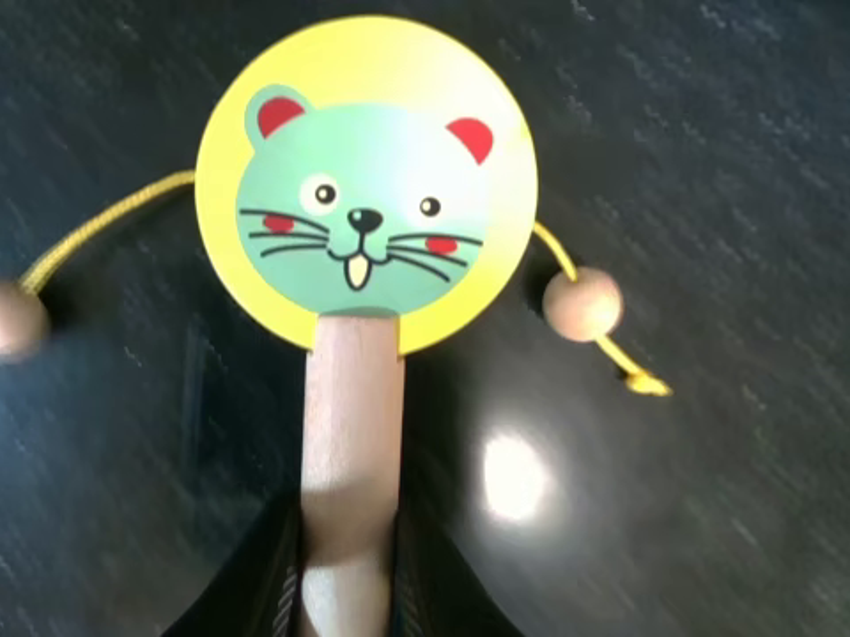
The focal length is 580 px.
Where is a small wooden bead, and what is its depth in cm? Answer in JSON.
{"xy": [585, 299], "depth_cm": 9.1}
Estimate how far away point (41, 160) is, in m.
0.094
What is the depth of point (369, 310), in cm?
8.2
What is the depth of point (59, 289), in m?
0.097
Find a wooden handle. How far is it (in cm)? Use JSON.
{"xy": [356, 368], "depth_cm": 8.2}
